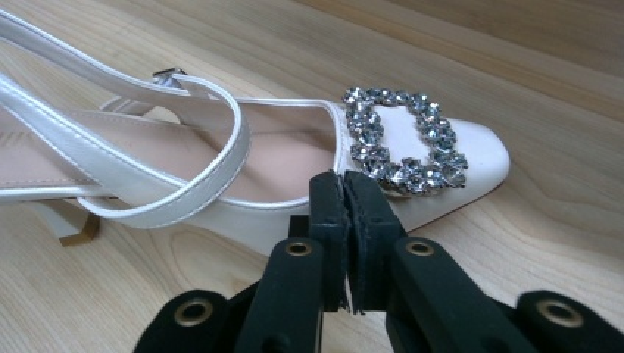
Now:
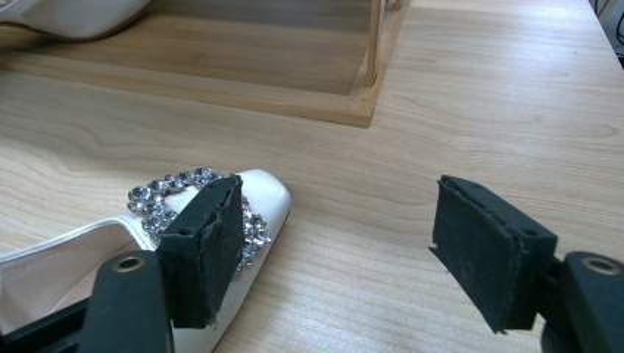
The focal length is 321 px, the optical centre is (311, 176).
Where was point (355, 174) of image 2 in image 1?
out of view
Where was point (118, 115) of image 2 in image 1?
[541, 137]
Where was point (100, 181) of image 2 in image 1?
[586, 271]
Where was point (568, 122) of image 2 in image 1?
out of view
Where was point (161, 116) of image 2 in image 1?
[621, 159]
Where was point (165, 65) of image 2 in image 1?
[581, 53]
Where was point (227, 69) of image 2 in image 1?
out of view
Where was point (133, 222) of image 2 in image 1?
moved
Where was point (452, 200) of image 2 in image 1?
on the gripper
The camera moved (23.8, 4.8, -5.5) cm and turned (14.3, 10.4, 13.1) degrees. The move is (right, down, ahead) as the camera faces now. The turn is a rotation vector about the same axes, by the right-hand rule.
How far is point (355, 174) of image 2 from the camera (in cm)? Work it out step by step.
Same point in image 1: out of view, so can't triangulate
Estimated depth ≈ 19.1 cm
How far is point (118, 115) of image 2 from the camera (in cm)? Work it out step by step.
Same point in image 1: (541, 137)
Lens distortion: small
With the camera's turn undone = (541, 137) rotated by (-14.3, -10.4, -13.1) degrees = (456, 178)
Parallax in x = 456 - 118 = 338 px
Pixels from centre = 456 - 311 = 145 px
Depth = (focal length · move right - pixels from centre · move ahead) / parallax = (321 · 23.8 - 145 · (-5.5)) / 338 = (7639.8 - (-797.5)) / 338 = 8437.3 / 338 = 25.0 cm
